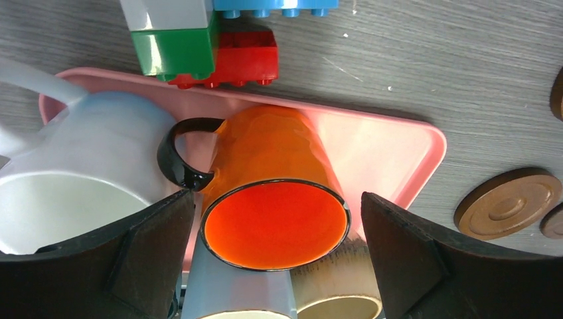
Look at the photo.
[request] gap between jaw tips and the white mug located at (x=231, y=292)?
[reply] 3.1 inches, roughly.
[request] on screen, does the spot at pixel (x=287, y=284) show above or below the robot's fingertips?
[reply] The spot at pixel (x=287, y=284) appears below the robot's fingertips in the 2D image.
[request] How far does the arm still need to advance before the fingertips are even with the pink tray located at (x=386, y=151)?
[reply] Around 3.4 inches to go.
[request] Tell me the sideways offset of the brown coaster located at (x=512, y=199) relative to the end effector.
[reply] Just about 10.1 inches to the right.
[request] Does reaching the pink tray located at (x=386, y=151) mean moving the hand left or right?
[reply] That's right.
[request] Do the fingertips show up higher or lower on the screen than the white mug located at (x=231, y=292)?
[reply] In the photo, the fingertips appear higher than the white mug located at (x=231, y=292).
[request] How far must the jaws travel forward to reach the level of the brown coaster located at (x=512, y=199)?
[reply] 3.4 inches more.
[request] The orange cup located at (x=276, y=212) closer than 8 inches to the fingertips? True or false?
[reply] True
